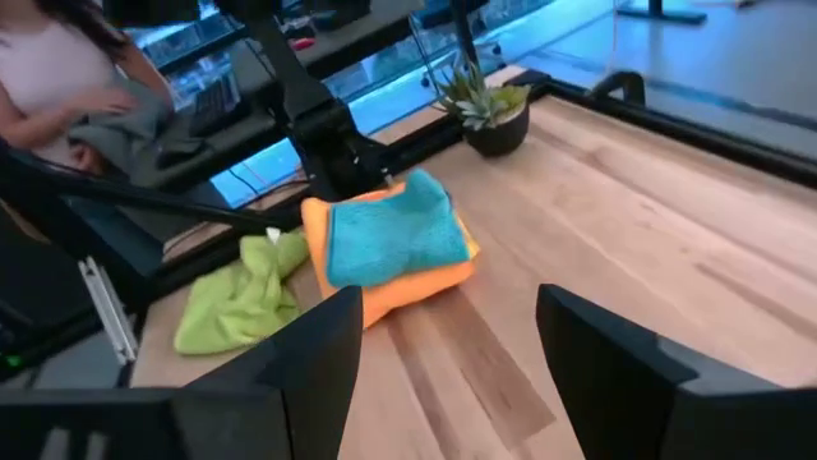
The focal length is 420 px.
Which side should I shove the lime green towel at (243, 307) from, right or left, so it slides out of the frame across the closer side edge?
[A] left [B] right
[B]

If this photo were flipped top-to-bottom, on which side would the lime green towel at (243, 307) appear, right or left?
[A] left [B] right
[A]

